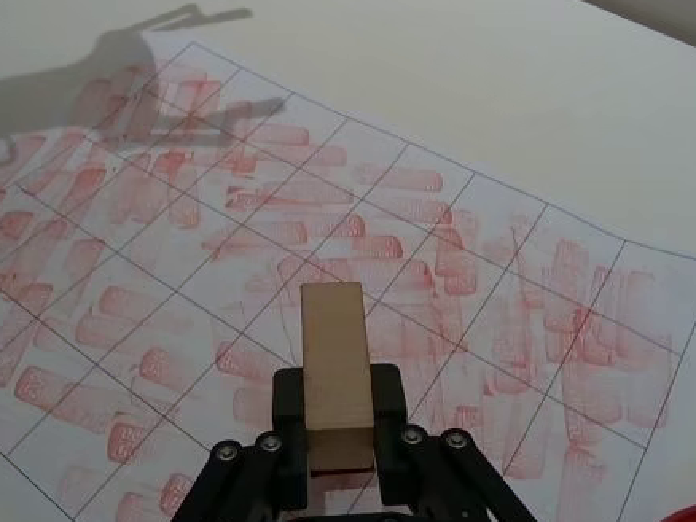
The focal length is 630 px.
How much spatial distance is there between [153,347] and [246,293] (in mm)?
35

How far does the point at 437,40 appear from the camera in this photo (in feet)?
0.95

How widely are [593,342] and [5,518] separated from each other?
0.19 metres

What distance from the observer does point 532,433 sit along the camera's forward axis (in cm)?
19.3

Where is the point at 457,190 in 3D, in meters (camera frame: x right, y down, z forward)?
(0.043, -0.028, 0.244)

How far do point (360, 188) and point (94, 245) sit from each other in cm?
10.3

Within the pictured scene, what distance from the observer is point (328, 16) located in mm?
300

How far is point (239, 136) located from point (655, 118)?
174 millimetres

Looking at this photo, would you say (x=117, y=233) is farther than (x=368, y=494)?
Yes

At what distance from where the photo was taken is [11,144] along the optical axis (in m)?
0.26

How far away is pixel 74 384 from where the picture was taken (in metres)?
0.20

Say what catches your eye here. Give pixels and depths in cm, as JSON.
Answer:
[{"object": "stamp", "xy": [335, 358], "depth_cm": 16.4}, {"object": "paper", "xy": [131, 255], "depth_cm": 22.6}]

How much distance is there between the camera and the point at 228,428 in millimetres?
190

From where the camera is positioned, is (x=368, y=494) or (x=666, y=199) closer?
(x=368, y=494)

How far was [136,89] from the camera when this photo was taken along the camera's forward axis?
277 mm

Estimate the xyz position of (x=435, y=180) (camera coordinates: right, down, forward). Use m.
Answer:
(0.034, -0.032, 0.247)

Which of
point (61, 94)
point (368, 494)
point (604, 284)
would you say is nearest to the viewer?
point (368, 494)

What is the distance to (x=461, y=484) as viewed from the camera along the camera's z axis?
13.7cm
